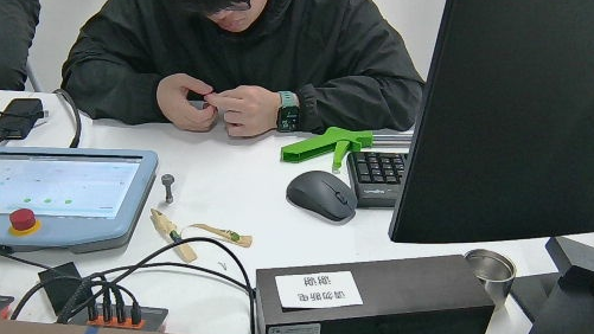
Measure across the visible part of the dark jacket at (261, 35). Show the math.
Physical size ~ 61.5 cm
Edge pixels: (83, 27), (404, 43)
Apparent size = sqrt((404 - 83)**2 + (43 - 27)**2) = 321 px
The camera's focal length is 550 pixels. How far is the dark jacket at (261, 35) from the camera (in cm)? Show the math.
Depth = focal length * physical size / apparent size = 550 * 61.5 / 321 = 105.4 cm
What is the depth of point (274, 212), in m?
0.769
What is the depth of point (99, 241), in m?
0.673
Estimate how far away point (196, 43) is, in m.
1.023
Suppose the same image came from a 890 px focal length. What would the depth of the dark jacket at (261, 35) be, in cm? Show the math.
Depth = focal length * physical size / apparent size = 890 * 61.5 / 321 = 170.5 cm
